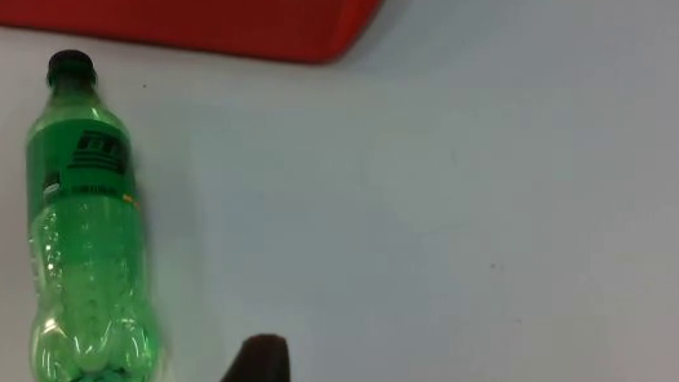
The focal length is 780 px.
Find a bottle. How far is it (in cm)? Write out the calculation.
Location: (94, 343)
Edges: (28, 230), (142, 228)
Apparent span = √((142 - 28)² + (230 - 228)²) = 114 px
Actual span ≈ 5.9 cm
Depth = focal length × actual span / apparent span = 780 × 5.9 / 114 = 40.4 cm
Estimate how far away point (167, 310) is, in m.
0.447
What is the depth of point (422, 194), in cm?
49.7
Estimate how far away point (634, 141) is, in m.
0.525
